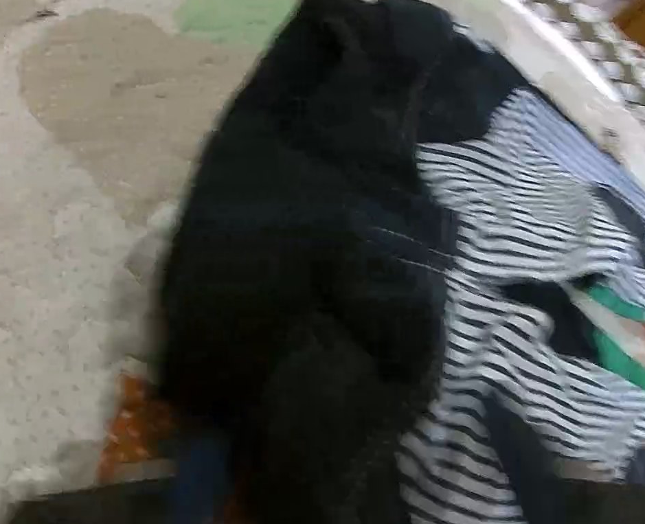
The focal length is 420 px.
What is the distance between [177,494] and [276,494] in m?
0.03

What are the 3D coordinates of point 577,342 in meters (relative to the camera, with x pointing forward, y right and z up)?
(0.186, 0.130, -0.041)

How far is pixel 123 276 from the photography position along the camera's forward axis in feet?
0.38

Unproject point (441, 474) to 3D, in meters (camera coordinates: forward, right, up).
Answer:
(0.110, 0.034, -0.063)

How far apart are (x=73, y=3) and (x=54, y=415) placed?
179mm

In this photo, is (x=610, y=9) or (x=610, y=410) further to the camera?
(x=610, y=9)

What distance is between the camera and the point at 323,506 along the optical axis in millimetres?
86

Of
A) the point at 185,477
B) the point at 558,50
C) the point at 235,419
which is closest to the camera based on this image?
the point at 185,477

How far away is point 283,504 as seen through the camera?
90 millimetres

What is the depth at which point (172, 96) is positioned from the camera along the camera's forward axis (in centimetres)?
15.0

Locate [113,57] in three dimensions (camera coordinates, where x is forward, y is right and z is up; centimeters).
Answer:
(14.5, -8.8, 8.4)

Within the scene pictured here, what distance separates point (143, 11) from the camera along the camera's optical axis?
0.16 meters

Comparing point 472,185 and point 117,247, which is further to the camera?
point 472,185

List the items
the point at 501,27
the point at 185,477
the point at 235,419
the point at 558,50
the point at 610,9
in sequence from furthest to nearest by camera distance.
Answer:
the point at 610,9
the point at 558,50
the point at 501,27
the point at 235,419
the point at 185,477

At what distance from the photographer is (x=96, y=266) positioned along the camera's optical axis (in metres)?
0.11

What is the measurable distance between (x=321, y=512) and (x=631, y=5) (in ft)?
9.57

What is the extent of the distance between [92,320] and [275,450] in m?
0.06

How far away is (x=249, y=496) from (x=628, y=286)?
264mm

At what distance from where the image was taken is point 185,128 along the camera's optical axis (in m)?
0.15

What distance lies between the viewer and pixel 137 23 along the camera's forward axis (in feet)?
0.52

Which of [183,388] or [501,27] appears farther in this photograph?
[501,27]

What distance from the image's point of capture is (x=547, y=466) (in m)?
0.07

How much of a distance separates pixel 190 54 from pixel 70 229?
97 mm
